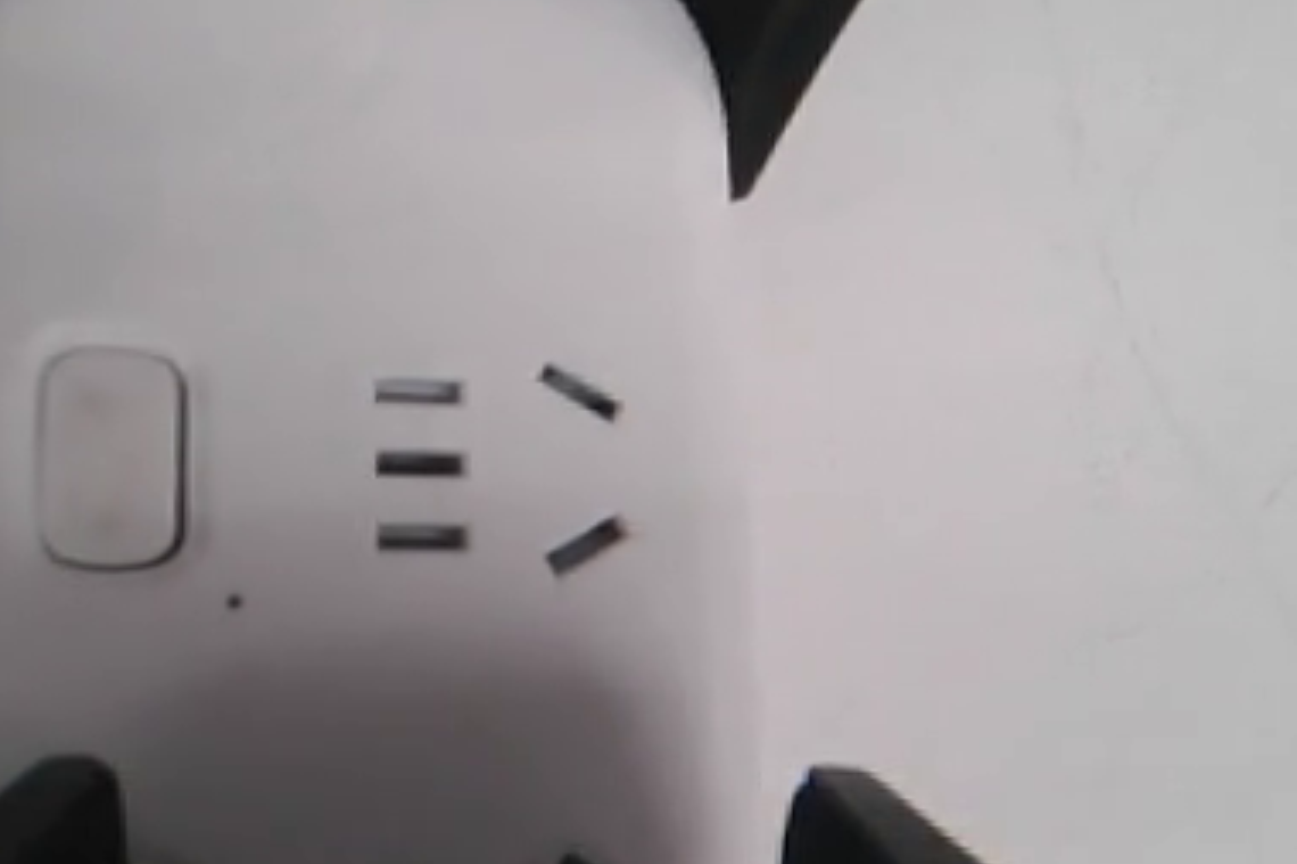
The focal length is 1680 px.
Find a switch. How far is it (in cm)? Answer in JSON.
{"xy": [110, 404], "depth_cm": 13.4}
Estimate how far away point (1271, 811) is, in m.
0.183
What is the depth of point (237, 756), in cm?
13.1
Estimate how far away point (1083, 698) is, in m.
0.180
